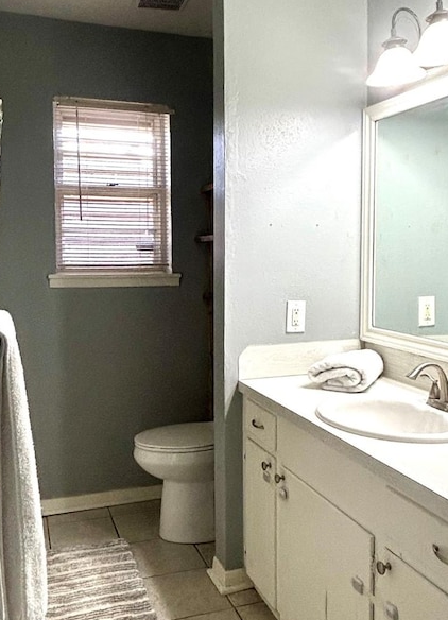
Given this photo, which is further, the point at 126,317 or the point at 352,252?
the point at 126,317

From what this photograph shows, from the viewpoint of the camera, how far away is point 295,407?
71.2 inches

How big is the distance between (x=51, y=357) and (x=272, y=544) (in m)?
1.46

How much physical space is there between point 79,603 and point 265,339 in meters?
1.22

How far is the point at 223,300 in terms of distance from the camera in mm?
2151

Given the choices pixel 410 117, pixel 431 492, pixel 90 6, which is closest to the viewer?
pixel 431 492

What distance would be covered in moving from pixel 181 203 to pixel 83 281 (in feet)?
2.17

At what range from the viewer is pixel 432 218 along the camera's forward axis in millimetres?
2055

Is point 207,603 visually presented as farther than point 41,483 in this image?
No

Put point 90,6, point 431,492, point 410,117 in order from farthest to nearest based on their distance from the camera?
point 90,6, point 410,117, point 431,492

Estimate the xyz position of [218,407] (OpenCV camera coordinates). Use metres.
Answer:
(-0.03, 0.38, 2.26)

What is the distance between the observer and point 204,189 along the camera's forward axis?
2953 mm

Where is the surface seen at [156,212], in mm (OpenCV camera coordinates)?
(-361, -520, 2991)

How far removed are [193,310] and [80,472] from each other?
103cm

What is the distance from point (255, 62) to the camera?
2099 millimetres

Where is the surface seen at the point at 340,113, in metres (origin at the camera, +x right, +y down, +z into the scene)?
(0.46, -0.78, 2.25)

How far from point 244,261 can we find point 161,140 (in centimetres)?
115

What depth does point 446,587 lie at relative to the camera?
1167 millimetres

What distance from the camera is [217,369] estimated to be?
2.27 m

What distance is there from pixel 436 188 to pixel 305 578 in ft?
4.49

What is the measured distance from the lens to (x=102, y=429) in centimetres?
295

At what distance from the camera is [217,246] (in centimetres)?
219

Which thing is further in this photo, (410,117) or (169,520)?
(169,520)
